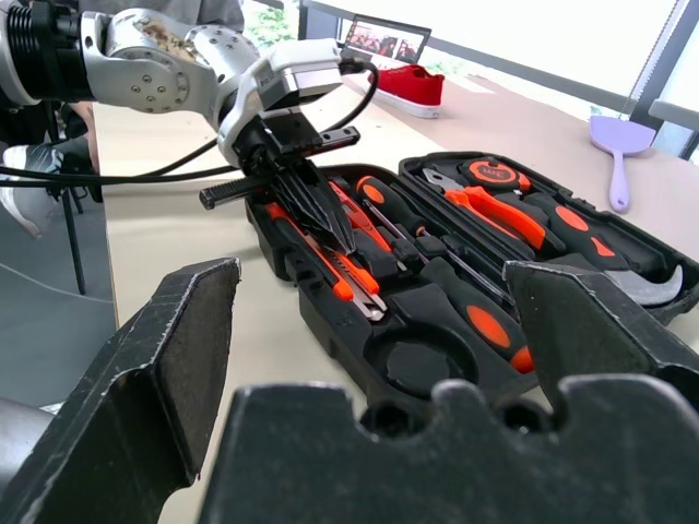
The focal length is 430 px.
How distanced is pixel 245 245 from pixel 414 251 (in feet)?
0.39

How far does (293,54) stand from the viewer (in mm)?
242

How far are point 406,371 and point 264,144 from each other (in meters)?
0.17

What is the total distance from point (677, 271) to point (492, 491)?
0.35 m

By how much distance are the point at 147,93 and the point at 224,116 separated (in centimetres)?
5.3

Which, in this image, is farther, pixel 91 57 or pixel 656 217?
pixel 656 217

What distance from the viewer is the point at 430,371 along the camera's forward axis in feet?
0.72

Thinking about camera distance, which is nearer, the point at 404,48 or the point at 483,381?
the point at 483,381

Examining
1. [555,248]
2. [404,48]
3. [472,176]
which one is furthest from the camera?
[404,48]

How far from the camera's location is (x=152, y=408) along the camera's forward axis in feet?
0.20

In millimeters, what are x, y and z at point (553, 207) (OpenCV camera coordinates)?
(175, -44, 367)

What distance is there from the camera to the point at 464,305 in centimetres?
25.9

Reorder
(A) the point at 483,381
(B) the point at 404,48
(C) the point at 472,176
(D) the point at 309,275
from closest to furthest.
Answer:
1. (A) the point at 483,381
2. (D) the point at 309,275
3. (C) the point at 472,176
4. (B) the point at 404,48

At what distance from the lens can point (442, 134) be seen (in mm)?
600

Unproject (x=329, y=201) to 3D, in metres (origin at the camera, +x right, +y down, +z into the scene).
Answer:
(-0.012, -0.039, 0.289)

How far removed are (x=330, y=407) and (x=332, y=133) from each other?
0.28 meters

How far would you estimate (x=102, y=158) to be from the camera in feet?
1.29

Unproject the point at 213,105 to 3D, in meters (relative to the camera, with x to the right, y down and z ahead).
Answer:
(-0.094, -0.109, 0.303)

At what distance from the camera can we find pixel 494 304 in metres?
0.26

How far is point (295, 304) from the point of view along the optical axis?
26.7 centimetres

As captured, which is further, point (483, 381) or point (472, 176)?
point (472, 176)

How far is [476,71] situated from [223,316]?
3.422 feet

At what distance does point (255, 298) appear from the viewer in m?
0.27
